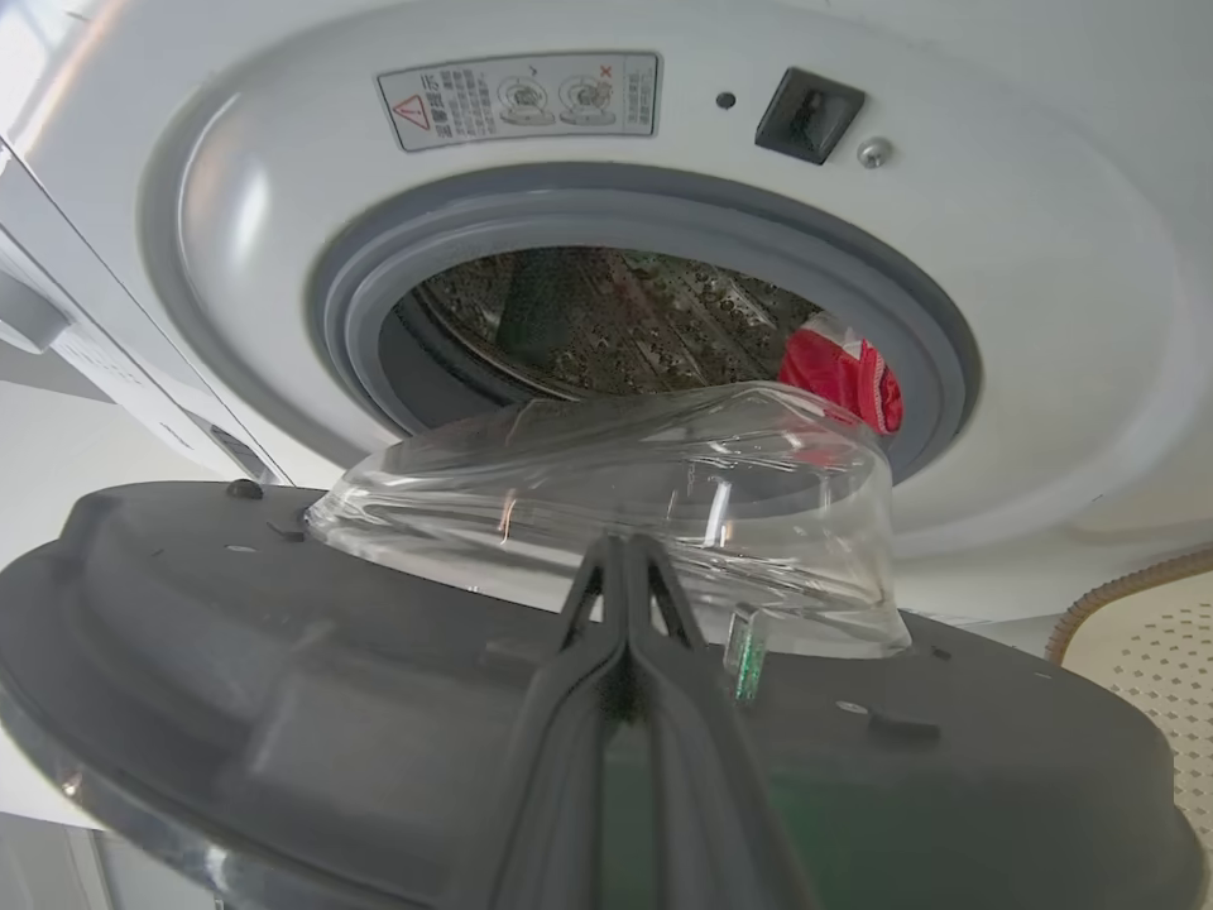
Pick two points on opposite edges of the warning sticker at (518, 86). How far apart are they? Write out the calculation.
True span ~ 2.1 cm
Edges: (517, 56), (522, 136)
Apparent span = sqrt((522 - 517)**2 + (136 - 56)**2) = 80 px
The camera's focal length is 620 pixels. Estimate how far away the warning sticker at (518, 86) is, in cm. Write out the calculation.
Depth = focal length * true span / apparent span = 620 * 2.1 / 80 = 16.3 cm
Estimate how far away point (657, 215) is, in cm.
20.2
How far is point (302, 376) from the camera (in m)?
0.355
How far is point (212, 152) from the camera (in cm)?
19.8
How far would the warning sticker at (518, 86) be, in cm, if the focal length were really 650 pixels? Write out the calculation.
Depth = focal length * true span / apparent span = 650 * 2.1 / 80 = 17.1 cm
